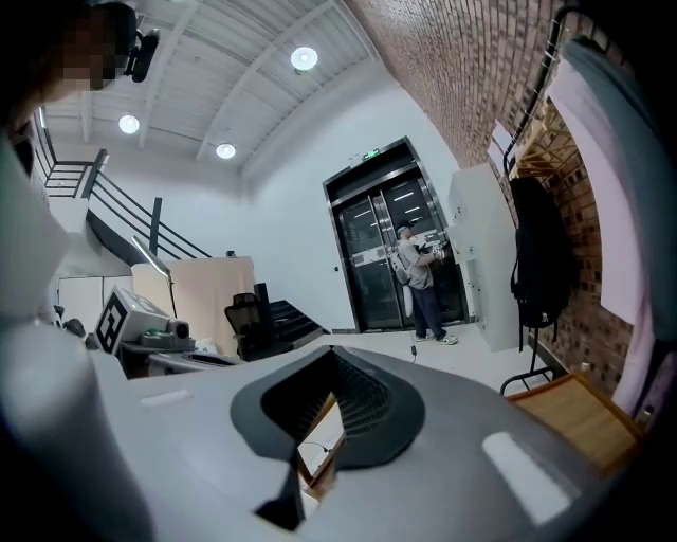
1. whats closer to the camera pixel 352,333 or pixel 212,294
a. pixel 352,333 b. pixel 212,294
b
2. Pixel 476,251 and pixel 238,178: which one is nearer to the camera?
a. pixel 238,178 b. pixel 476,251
b
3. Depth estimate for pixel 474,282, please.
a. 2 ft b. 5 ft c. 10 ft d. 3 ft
b
